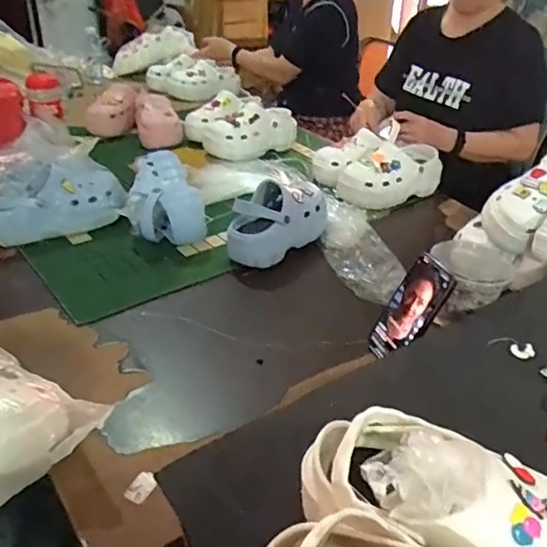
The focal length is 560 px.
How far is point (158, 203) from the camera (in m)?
1.049
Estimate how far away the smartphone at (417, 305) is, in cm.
79.1
